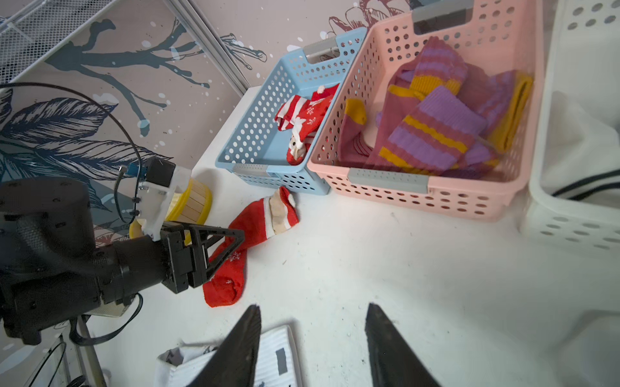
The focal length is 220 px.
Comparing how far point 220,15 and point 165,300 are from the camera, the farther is point 220,15.
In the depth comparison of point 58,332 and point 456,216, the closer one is point 456,216.
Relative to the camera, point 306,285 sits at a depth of 288 millimetres.
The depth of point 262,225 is 365 millimetres.
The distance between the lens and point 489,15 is 301 millimetres.
